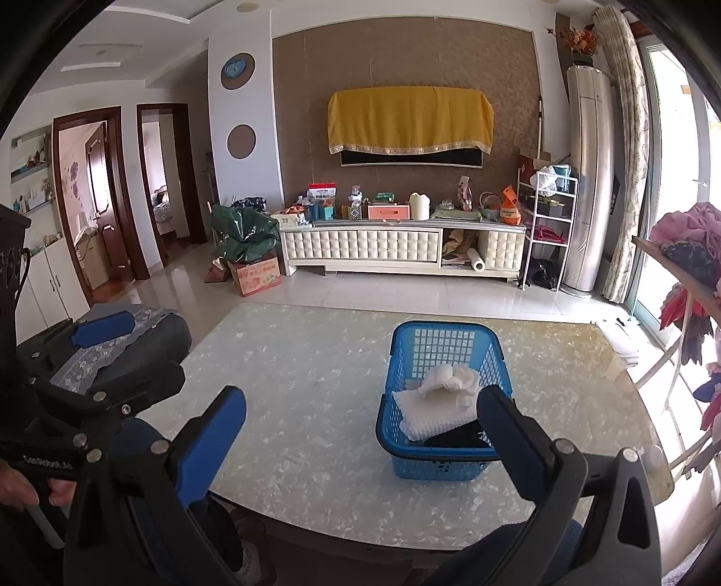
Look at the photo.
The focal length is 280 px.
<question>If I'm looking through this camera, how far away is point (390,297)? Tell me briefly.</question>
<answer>Depth: 1.67 metres.</answer>
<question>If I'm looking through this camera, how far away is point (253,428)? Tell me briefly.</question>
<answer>Depth: 0.45 metres.</answer>
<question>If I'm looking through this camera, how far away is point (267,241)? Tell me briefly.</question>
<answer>Depth: 1.76 metres.</answer>
